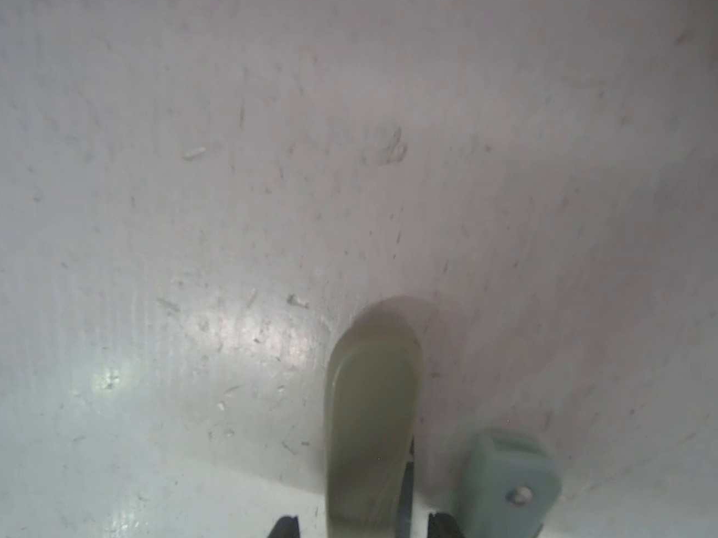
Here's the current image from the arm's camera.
Is the pale teal knife near [509, 489] lost if only the right half of the frame is kept?
A: no B: yes
A: no
Is the pale teal knife near [509, 489] closer to the left or right edge of the photo?
A: right B: left
A: right
